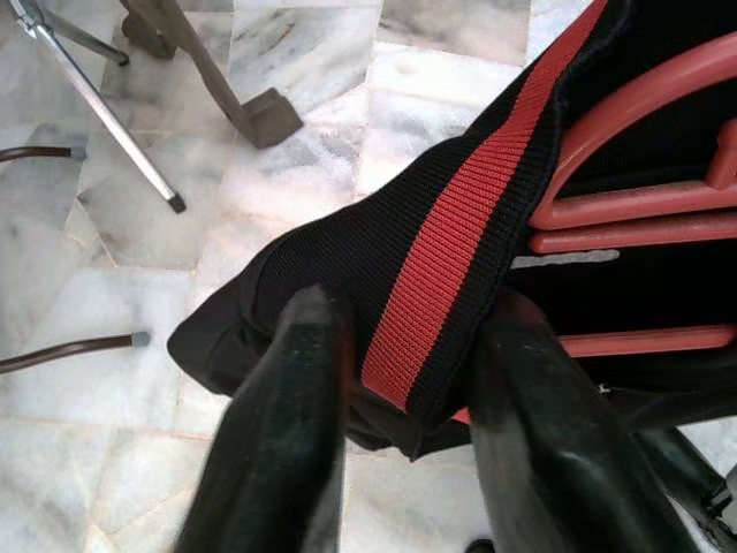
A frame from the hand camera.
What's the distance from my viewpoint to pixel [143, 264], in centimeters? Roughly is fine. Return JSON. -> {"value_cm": 91}
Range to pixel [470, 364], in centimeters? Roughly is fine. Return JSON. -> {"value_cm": 8}
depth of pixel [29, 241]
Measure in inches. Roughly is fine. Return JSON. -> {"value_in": 38}
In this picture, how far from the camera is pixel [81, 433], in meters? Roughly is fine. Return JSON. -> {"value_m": 0.81}
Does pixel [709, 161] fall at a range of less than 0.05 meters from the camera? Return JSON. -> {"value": false}
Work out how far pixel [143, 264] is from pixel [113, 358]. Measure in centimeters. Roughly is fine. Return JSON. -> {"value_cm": 18}
